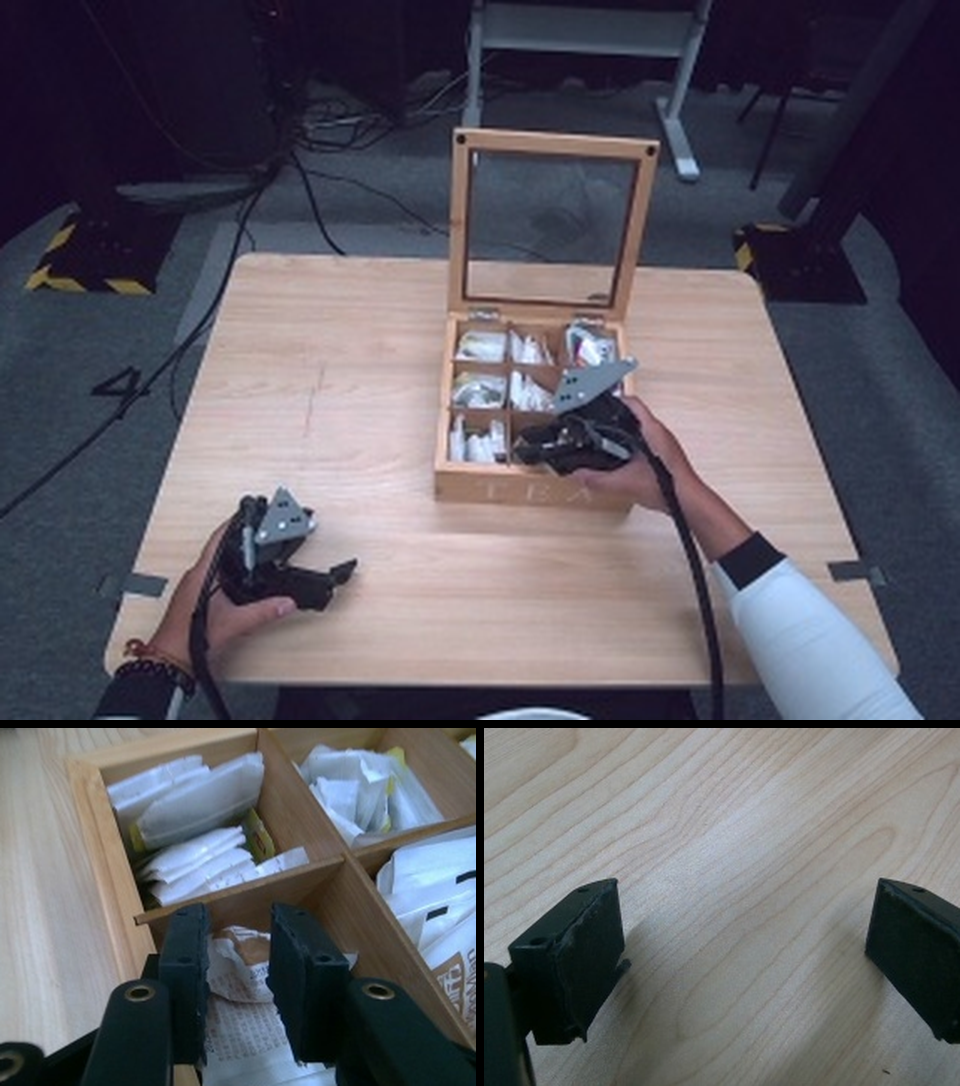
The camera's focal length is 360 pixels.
> camera to the crumpled printed sachet at (239, 989) distance pls
I need it in inches.
5.1in.
> How far off is point (132, 934) from whoever took this picture, in inches?
4.1in.
> Would you say point (435, 755) or the divider at (247, 886) is farther from the camera?
Point (435, 755).
> Relative to point (335, 863), how far back does point (271, 750) sit, in inches?
0.9in.
